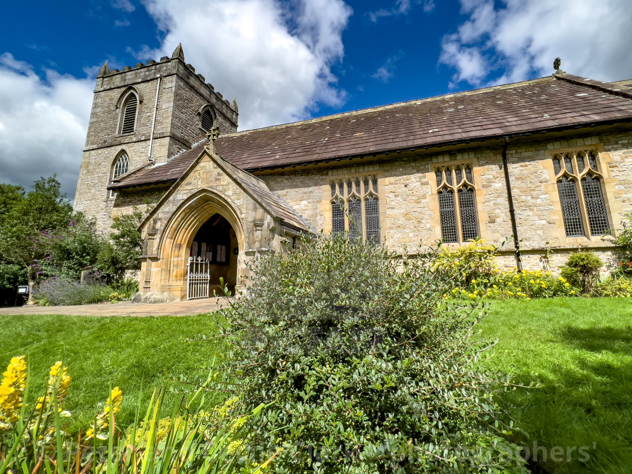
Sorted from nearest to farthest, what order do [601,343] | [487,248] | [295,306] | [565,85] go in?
[295,306]
[601,343]
[487,248]
[565,85]

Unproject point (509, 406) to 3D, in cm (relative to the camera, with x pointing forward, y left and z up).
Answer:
(236, -155, -136)

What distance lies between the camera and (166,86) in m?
20.1

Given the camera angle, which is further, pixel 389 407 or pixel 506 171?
pixel 506 171

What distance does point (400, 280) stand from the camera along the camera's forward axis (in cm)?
213

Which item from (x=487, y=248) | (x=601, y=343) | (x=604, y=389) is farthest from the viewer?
(x=487, y=248)

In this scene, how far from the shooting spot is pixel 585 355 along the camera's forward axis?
363 cm

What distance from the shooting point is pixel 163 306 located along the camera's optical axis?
7.80 metres

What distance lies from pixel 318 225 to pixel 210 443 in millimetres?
10032

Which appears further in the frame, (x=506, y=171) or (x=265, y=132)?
(x=265, y=132)

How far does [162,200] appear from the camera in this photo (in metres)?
9.47

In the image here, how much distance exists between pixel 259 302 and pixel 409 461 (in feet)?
4.23

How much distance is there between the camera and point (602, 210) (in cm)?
912

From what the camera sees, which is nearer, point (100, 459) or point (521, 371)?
point (100, 459)

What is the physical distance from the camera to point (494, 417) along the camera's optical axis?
1707 mm

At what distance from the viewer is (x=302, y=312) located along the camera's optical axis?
79.5 inches

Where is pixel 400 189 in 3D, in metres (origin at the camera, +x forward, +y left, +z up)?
(10.76, -3.07, 1.72)

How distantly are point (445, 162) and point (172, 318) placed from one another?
32.0 feet

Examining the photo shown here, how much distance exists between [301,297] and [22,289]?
65.4 ft

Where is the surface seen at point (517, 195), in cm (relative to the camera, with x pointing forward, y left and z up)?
(964, -657, 135)

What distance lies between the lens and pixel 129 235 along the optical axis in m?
12.9

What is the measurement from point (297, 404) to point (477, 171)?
10667 mm

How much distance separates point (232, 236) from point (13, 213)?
56.5 ft
